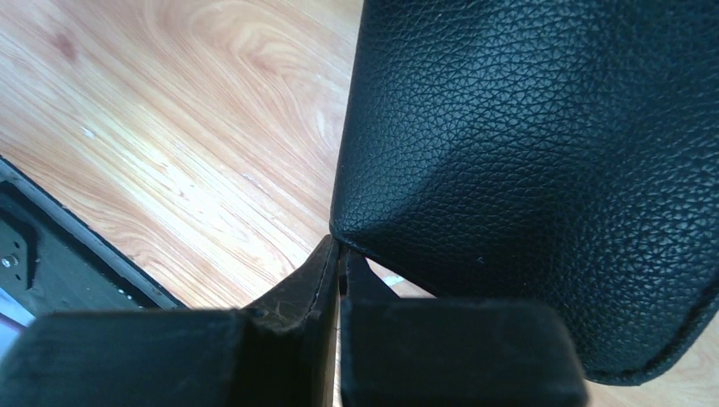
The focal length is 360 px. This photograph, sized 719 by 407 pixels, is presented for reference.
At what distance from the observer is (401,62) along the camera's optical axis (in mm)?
112

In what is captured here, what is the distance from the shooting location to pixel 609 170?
99mm

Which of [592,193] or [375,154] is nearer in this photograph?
[592,193]

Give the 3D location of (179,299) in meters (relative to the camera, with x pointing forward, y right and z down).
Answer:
(0.242, -0.118, 0.066)

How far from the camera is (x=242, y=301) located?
0.715 ft

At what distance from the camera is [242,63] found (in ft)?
0.521

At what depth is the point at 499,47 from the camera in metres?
0.103

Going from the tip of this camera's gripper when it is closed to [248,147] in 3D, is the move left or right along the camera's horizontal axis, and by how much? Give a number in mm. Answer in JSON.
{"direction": "left", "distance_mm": 45}

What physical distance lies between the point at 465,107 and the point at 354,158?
3.9 cm

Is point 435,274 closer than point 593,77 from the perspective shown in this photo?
No

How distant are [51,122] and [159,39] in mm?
116

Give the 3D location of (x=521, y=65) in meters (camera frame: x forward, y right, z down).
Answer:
(0.101, 0.046, -0.038)

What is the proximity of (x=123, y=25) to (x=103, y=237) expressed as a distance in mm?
151

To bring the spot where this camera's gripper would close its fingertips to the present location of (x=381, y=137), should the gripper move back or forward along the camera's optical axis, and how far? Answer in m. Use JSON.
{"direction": "back", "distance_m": 0.030}

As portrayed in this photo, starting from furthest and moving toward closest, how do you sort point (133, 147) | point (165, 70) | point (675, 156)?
point (133, 147) → point (165, 70) → point (675, 156)

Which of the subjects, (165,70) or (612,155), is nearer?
(612,155)

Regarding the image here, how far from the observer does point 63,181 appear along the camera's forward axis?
245 mm

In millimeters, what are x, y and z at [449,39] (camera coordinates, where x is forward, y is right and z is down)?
(106, 28, -48)

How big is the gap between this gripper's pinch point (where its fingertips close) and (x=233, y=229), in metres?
0.078

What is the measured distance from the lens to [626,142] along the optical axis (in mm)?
97

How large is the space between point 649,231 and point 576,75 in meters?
0.047

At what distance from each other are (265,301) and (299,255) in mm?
103

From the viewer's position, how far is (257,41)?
0.152m

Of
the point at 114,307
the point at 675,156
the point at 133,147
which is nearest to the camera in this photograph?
the point at 675,156

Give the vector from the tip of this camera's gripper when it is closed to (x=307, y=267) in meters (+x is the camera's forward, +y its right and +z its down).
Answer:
(-0.040, -0.009, 0.002)

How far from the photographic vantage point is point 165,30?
16.8cm

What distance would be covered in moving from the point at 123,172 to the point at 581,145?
0.234 metres
